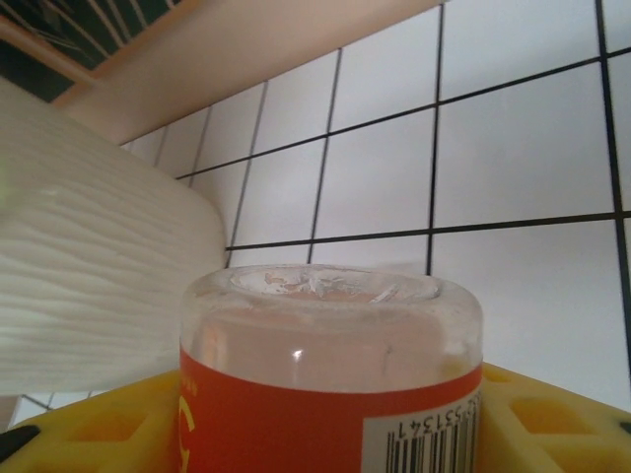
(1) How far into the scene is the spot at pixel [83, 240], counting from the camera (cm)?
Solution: Roughly 26.3 cm from the viewpoint.
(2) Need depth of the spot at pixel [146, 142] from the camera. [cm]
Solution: Close to 58.1 cm.
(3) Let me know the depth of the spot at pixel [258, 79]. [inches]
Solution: About 17.4 in.
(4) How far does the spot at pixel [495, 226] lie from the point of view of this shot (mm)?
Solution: 234 mm or so.
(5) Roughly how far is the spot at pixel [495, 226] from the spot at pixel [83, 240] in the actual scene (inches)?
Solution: They're about 10.6 in apart.
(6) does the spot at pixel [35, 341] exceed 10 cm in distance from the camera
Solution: yes
